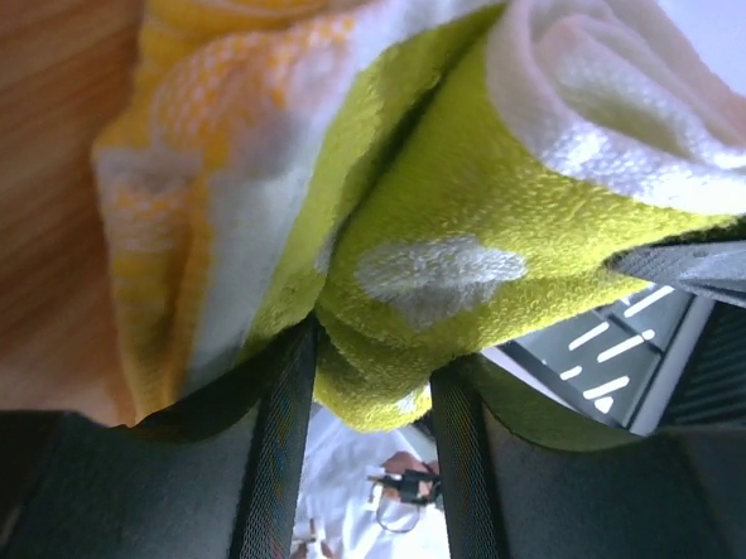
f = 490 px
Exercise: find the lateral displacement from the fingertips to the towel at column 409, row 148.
7 millimetres right
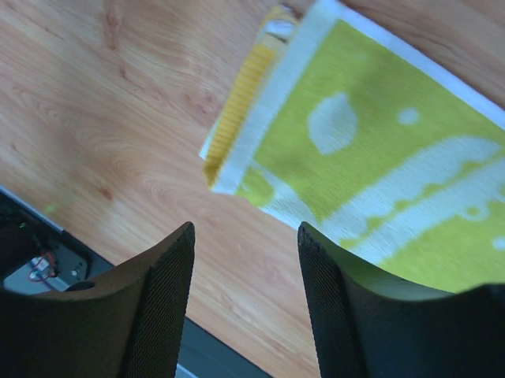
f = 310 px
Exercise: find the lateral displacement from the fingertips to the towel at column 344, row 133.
59 millimetres right
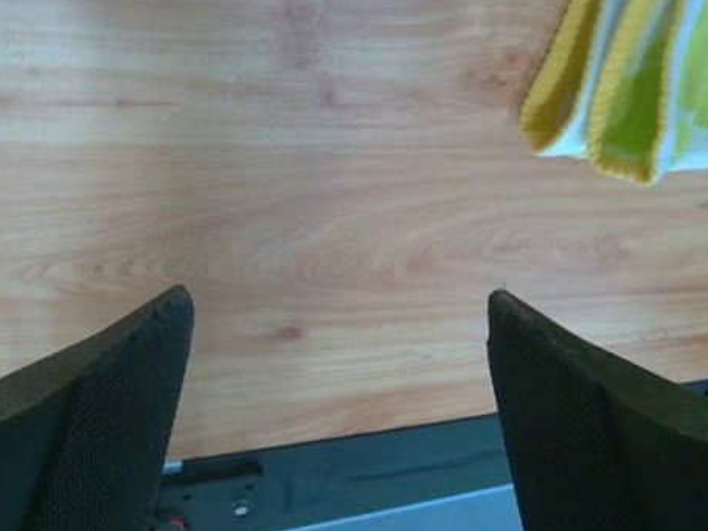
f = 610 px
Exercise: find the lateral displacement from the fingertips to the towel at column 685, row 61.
138 millimetres right
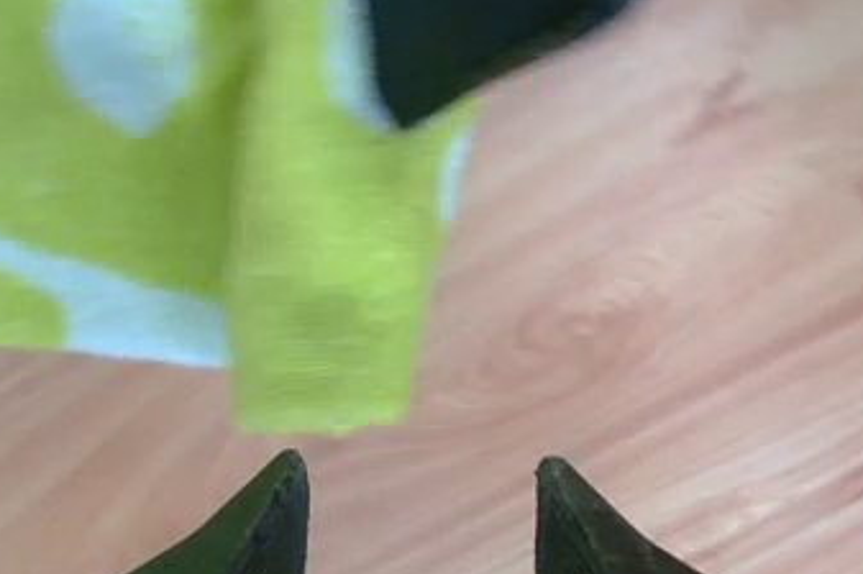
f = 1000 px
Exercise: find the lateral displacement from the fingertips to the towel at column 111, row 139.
66 millimetres left
